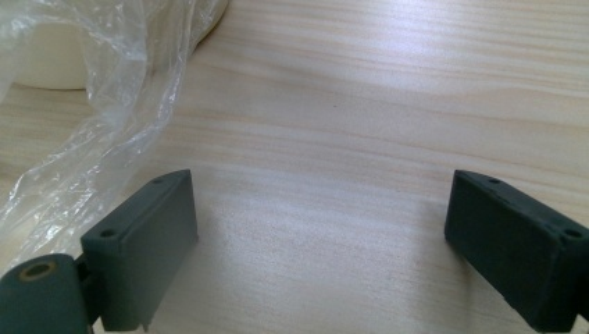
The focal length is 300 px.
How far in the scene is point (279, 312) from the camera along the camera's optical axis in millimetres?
99

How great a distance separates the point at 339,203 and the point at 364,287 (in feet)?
0.10

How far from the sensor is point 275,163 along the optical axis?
12.5 centimetres

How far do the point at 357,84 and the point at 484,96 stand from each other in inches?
2.33

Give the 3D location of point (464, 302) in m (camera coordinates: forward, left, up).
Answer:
(0.099, -0.056, -0.045)

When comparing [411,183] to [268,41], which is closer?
[411,183]

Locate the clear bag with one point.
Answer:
(97, 105)

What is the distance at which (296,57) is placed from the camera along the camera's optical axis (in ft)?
0.51

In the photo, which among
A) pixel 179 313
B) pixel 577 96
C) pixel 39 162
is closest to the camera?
pixel 179 313

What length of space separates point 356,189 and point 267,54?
0.278 ft

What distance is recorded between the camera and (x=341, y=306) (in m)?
0.10

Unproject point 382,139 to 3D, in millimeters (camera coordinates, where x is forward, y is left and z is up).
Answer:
(130, -38, 12)

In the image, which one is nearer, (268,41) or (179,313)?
(179,313)

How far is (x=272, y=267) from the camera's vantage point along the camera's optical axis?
106mm

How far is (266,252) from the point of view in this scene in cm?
10.8

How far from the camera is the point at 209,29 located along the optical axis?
0.16 metres

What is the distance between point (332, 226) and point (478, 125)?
0.08 m

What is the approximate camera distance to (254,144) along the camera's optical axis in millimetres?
130
